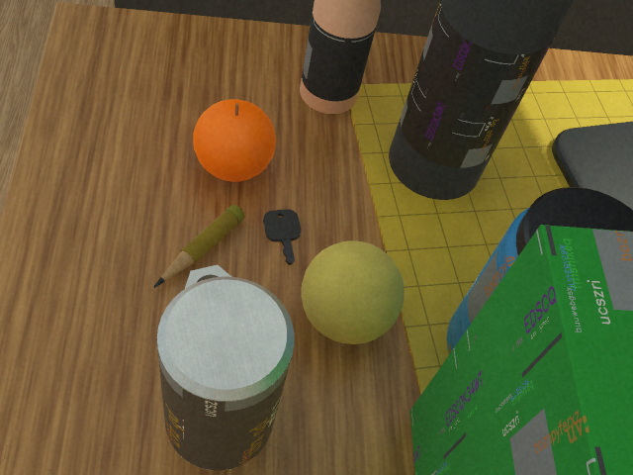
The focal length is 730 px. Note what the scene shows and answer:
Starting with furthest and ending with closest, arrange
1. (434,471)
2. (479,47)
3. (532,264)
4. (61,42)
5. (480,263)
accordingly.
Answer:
(61,42)
(480,263)
(479,47)
(434,471)
(532,264)

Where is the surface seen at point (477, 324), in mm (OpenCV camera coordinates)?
(78, 42, 354)

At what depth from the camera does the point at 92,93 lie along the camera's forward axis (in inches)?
22.80

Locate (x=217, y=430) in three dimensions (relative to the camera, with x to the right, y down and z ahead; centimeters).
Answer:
(-5.0, 9.8, 36.8)

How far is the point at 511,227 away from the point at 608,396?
0.551 ft

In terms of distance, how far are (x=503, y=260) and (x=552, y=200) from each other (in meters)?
0.042

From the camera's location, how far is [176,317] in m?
0.349

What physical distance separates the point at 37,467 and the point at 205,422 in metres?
0.128

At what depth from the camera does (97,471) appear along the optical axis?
1.383 feet

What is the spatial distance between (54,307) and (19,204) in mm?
88

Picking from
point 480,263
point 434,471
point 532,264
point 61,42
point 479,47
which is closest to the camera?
point 532,264

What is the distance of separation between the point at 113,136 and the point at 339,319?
242mm

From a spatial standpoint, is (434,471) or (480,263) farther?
(480,263)

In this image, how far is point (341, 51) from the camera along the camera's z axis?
543 mm

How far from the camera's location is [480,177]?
1.889ft

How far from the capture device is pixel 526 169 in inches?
23.45

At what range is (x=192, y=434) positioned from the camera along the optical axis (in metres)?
0.382

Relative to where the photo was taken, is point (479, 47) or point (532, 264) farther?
point (479, 47)

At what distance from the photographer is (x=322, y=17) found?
527 millimetres

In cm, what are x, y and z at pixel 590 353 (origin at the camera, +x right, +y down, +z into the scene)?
(9.8, 4.2, 26.0)

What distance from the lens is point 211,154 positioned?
513 mm

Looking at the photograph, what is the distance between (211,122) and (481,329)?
257 millimetres

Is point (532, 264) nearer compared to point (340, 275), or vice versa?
point (532, 264)
